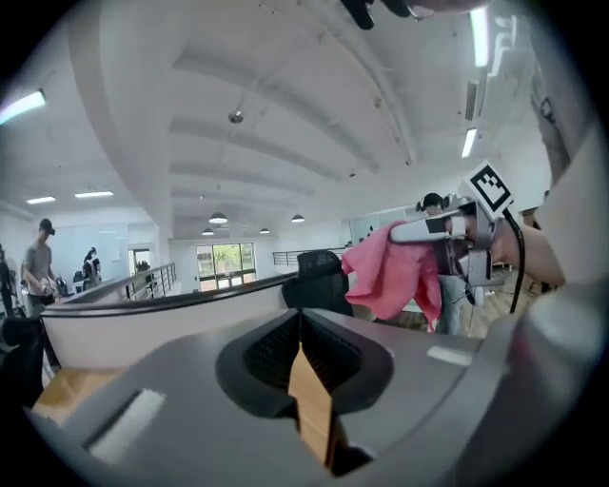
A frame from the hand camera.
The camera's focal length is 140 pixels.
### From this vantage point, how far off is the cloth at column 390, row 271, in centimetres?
about 19 cm

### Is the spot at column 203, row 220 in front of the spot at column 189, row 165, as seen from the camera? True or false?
false

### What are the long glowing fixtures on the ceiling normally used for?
They are used to light up the room.

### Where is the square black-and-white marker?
It is on the gripper device at the right, next to the person's hand.

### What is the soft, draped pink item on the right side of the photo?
A pink cloth

